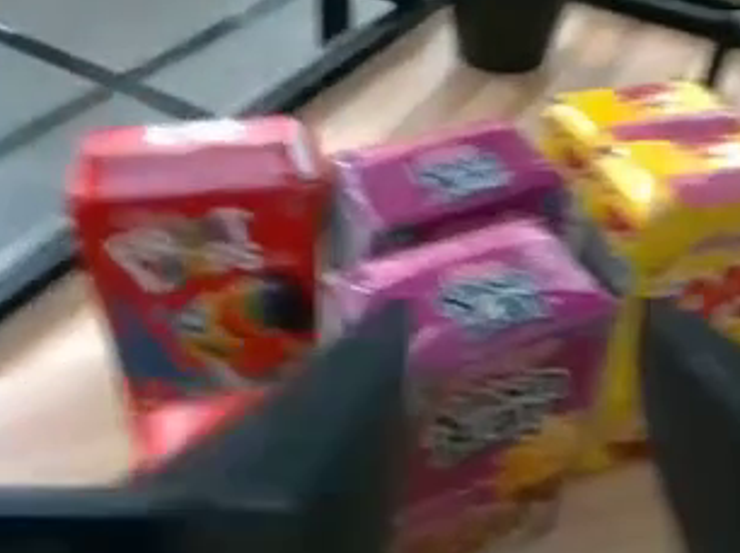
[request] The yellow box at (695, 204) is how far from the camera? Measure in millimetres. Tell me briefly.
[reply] The yellow box at (695, 204) sits 250 mm from the camera.
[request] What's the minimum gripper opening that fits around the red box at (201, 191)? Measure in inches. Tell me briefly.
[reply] In reality, the red box at (201, 191) is 3.0 in wide.
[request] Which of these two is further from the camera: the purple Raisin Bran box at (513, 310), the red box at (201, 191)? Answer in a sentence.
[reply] Comparing the red box at (201, 191) and the purple Raisin Bran box at (513, 310), the more distant object is the red box.
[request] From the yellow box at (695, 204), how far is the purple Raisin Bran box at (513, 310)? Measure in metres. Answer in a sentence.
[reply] A straight line from the yellow box at (695, 204) to the purple Raisin Bran box at (513, 310) would be 0.078 m long.
